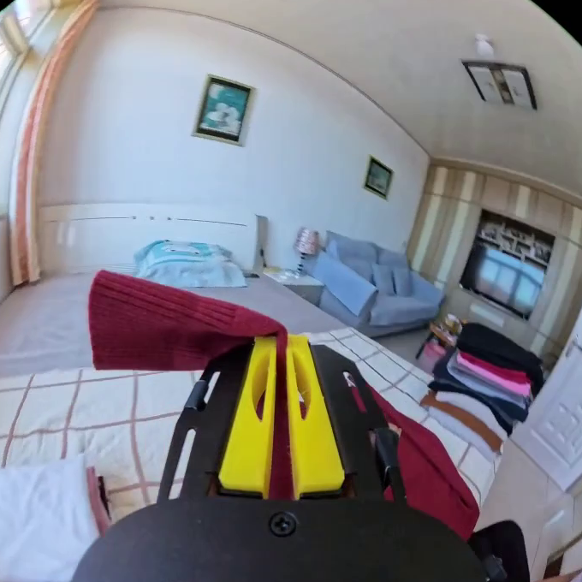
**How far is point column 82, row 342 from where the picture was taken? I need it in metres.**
0.787 m.

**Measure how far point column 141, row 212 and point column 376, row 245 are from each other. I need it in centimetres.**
They're about 317.8 cm apart.

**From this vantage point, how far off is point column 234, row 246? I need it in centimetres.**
About 242.3 cm from the camera.

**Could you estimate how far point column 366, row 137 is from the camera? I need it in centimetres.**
Maybe 307.8 cm.

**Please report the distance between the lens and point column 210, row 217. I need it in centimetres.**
Close to 225.2 cm.

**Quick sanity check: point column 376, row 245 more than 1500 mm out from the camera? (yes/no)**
yes

